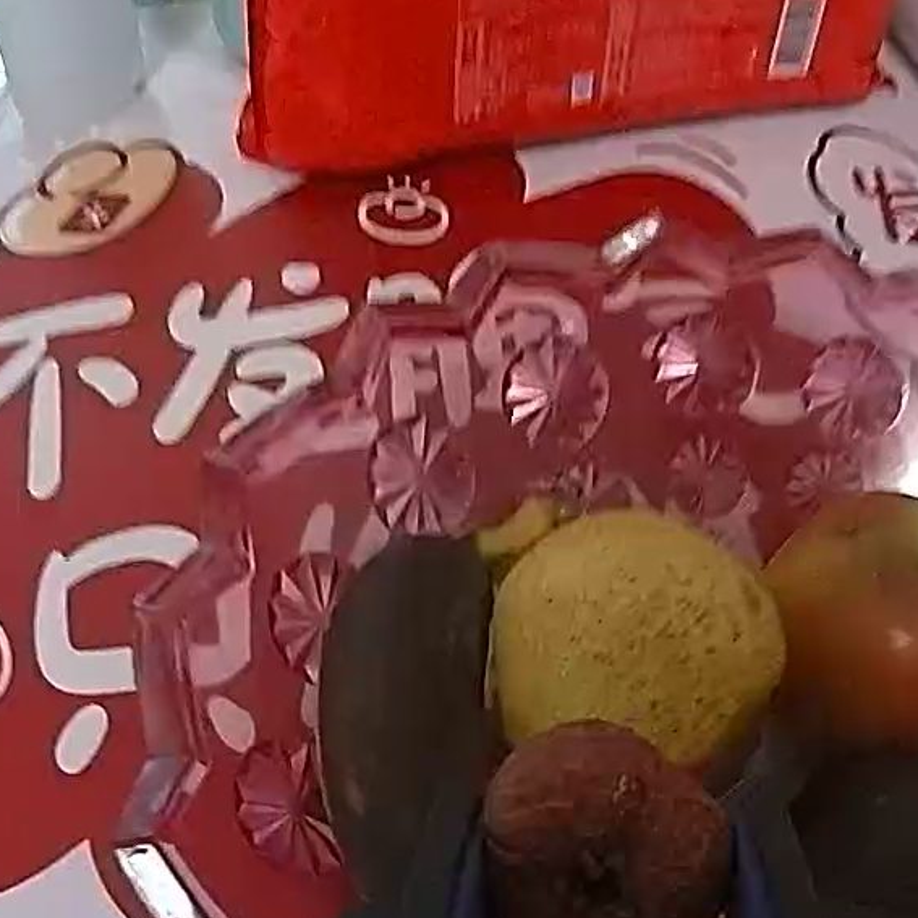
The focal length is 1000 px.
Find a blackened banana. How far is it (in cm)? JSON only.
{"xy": [397, 693], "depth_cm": 18.7}
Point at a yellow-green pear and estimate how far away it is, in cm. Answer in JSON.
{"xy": [638, 637], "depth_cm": 18.5}
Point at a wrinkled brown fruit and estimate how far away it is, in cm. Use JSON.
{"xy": [607, 855], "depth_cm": 10.7}
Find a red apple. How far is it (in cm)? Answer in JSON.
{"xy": [901, 611], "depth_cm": 21.1}
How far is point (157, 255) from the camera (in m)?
0.314
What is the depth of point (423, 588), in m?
0.201
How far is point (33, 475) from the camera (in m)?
0.263
